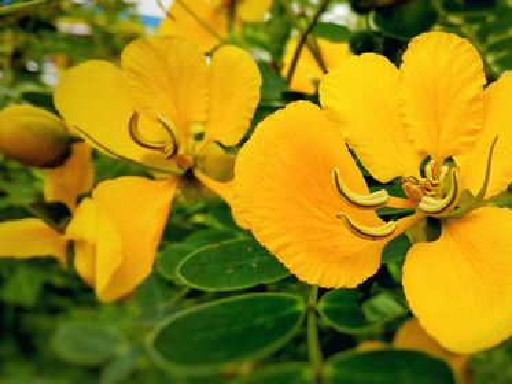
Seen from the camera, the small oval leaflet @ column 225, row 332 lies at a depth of 6.0 in.
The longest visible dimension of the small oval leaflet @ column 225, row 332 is 1.0 in.
